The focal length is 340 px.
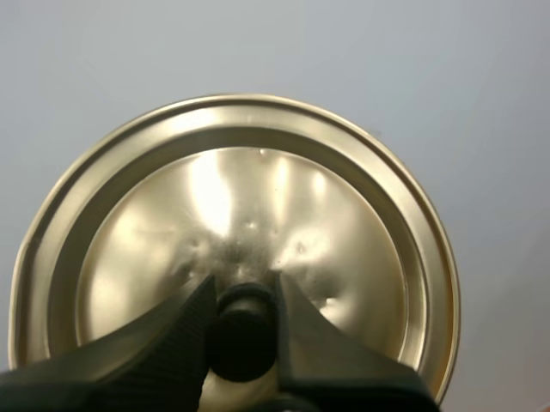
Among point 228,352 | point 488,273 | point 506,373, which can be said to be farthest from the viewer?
point 506,373

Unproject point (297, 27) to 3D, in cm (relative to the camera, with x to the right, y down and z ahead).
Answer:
(1.4, -15.0, 28.1)

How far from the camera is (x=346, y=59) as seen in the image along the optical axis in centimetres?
28.3

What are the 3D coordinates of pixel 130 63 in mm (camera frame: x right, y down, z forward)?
(-127, -120, 280)

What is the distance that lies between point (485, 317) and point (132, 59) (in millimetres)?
493

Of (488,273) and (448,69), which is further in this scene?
(488,273)

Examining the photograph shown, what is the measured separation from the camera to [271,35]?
0.281 m

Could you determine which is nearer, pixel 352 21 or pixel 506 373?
pixel 352 21

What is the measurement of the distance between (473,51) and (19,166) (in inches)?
15.89

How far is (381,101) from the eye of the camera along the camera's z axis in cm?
29.4

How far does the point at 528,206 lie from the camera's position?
36.3 centimetres

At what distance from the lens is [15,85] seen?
271 mm

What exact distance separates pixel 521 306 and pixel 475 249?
0.136 metres

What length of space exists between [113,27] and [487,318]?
52.3 cm

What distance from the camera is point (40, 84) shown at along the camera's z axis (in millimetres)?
273

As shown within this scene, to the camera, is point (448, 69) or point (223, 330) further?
point (448, 69)

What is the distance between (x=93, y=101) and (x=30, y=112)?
50mm

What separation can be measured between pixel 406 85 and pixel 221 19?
169 millimetres

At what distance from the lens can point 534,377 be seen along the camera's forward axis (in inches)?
19.24

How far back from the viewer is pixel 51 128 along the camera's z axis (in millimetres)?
280

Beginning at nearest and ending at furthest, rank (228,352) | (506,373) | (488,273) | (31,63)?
(228,352)
(31,63)
(488,273)
(506,373)

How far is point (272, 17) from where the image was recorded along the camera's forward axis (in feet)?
0.921

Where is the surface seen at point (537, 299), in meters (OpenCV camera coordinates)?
(0.335, 0.124, 0.433)
